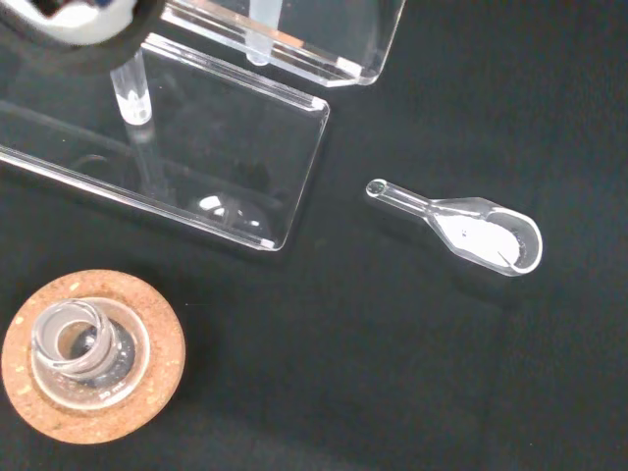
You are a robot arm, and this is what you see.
more distant: the flask seen at <82, 343> or point <177, 133>: point <177, 133>
depth reading for point <560, 349>: 34.5 centimetres
camera proximity point <175, 91> vs point <339, 50>: point <339, 50>
lens-to-point <543, 237> distance: 36.0 centimetres
